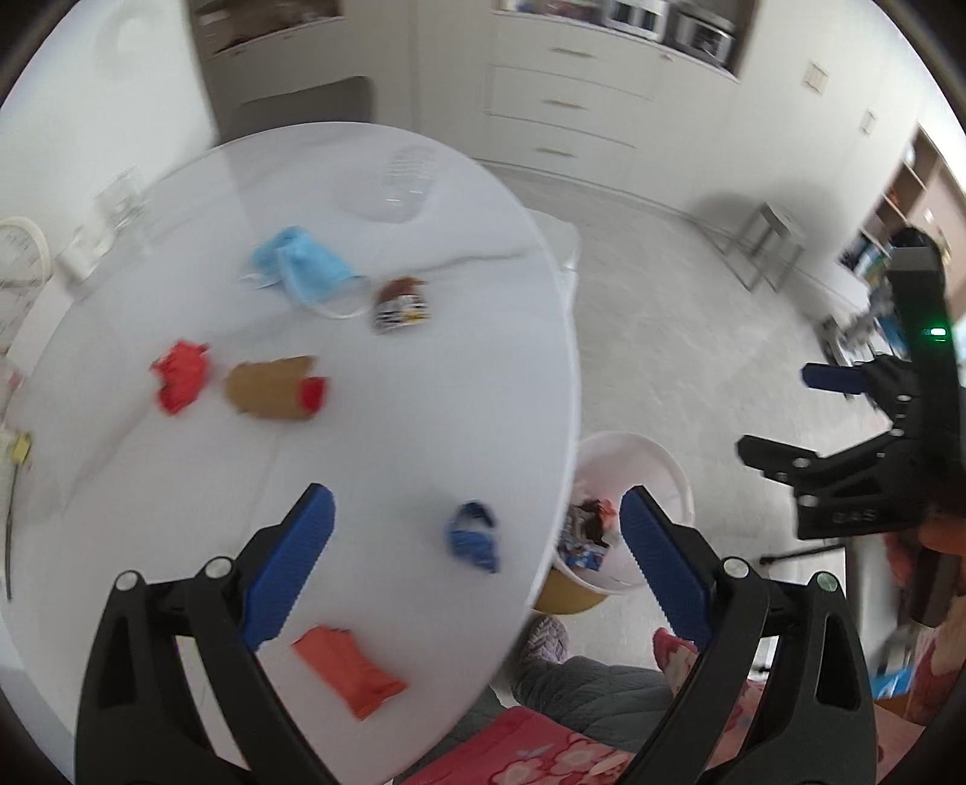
<question>If the robot exchanged the positions of the blue face mask at (302, 266) and the blue crumpled wrapper at (474, 537), would the blue crumpled wrapper at (474, 537) appear on the right or left of the blue face mask at (302, 266)?</question>
<answer>Left</answer>
<question>In top-left-origin pixel coordinates, is the y of the orange packet at (349, 666) minus the y of the blue face mask at (302, 266) negative or positive?</question>
<answer>Positive</answer>
<question>If someone at the camera is told to take the rightmost of the two, which do they pick, the blue crumpled wrapper at (474, 537) or the blue face mask at (302, 266)?</question>
<answer>The blue crumpled wrapper</answer>
<question>Trimming the picture strip by strip from its bottom, does the orange packet at (349, 666) survive longer than the blue crumpled wrapper at (474, 537)?</question>
<answer>No</answer>
